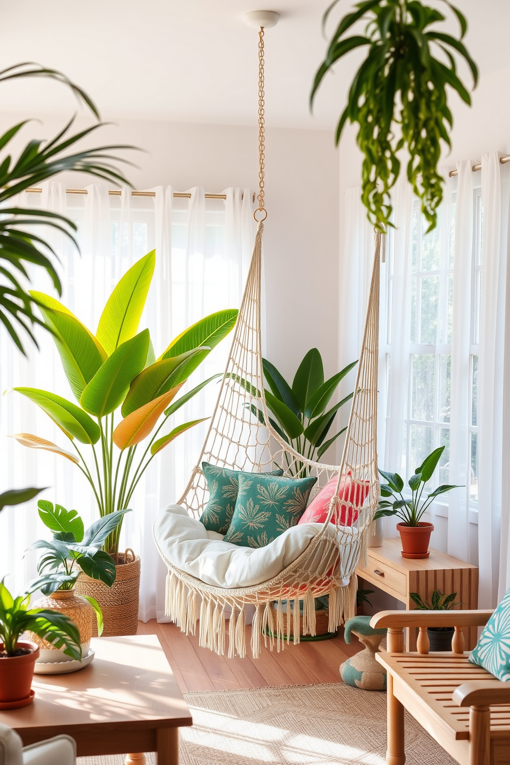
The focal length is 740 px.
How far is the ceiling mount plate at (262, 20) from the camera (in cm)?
283.8
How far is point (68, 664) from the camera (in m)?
2.20
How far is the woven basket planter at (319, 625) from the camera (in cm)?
393.0
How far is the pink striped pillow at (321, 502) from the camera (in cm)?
292.8
